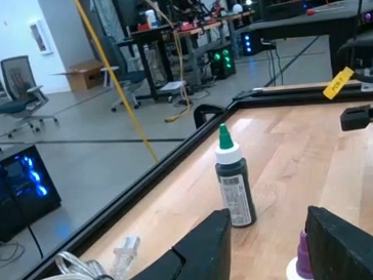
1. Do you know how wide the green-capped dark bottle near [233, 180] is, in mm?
About 32 mm.
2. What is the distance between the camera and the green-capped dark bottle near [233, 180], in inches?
About 14 in.
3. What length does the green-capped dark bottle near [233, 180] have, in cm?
About 12 cm.
